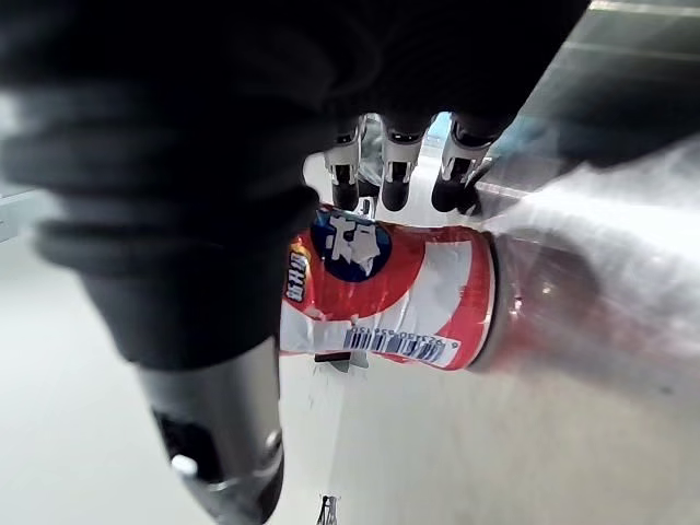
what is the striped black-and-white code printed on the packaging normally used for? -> It's a barcode, scanned to identify the product, for example at checkout.
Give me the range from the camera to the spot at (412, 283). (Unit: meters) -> 0.140 m
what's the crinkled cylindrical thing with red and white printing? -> A packaged container, likely a can
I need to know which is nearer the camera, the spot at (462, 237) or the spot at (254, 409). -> the spot at (254, 409)
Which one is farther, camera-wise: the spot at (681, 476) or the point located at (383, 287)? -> the point located at (383, 287)
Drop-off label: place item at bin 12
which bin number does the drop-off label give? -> Bin 12
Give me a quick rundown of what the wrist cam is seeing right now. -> A dark robotic hand with metallic fingertips is around a crumpled red and white container lying on its side. The surface nearby is pale, with a shiny, reflective area on the right. Part of the view is blocked by a large, blurry black finger in the foreground.
